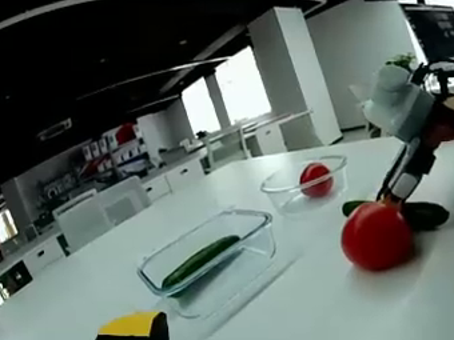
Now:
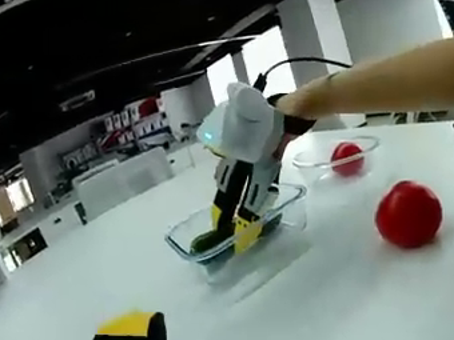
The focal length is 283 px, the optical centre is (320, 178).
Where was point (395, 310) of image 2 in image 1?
[365, 334]
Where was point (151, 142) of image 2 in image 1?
[129, 169]
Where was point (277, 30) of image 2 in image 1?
[248, 50]
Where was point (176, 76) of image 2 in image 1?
[151, 101]
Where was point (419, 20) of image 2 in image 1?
[387, 32]
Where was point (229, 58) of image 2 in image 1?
[202, 80]
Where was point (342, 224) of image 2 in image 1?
[312, 248]
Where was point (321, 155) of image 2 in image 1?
[290, 178]
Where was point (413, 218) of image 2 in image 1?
[378, 239]
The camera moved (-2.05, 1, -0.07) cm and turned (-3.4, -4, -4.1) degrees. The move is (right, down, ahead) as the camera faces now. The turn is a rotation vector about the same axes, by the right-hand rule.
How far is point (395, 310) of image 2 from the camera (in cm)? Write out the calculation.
In image 1: (365, 334)
Lens distortion: too large to triangulate
Depth by eye ~ 22.0 cm
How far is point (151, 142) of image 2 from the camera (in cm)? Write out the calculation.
In image 1: (129, 169)
Lens distortion: too large to triangulate
Depth by eye ~ 556.7 cm
